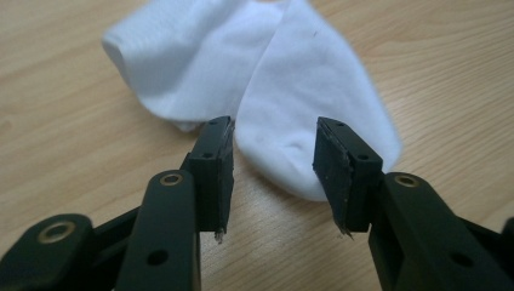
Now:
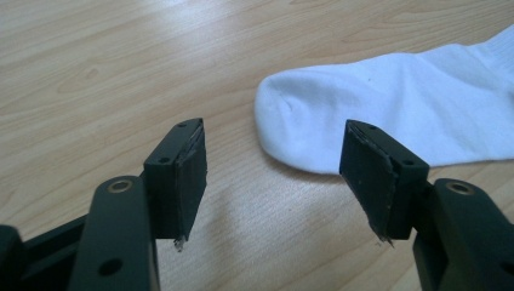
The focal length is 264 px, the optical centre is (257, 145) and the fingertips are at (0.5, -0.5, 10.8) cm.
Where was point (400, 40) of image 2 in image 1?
[383, 80]
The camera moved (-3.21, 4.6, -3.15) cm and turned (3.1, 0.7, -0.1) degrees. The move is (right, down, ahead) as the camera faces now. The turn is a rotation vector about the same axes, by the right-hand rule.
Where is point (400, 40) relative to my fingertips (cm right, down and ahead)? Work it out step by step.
Same point in image 1: (383, 80)
Lens distortion: small
Without the rotation = (383, 80) rotated by (-3.1, -0.7, 0.1) degrees = (378, 96)
Parallax in y = 96 - 40 = 56 px
Pixels from centre = 96 - 145 = -49 px
Depth = (focal length * move down - pixels from centre * move ahead) / parallax = (264 * 4.6 - (-49) * (-3.15)) / 56 = (1214.4 - 154.35) / 56 = 1060.05 / 56 = 18.9 cm
Right of the camera ~ 10.4 cm
Down from the camera ~ -7.6 cm
Offset = (right, down, depth) - fingertips = (10.4, -7.6, 18.9) - (0.5, -0.5, 10.8) = (9.9, -7.1, 8.1) cm
Between the fingers? no
